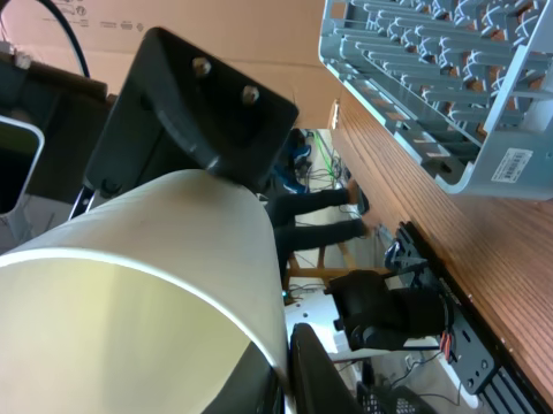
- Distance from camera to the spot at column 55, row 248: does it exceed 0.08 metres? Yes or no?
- no
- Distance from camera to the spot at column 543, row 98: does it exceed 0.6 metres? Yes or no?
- no
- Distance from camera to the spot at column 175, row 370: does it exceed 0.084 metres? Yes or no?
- yes
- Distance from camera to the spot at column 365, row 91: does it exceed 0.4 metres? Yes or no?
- yes
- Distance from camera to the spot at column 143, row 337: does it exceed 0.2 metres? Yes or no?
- no
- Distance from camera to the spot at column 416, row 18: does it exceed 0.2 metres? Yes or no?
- yes
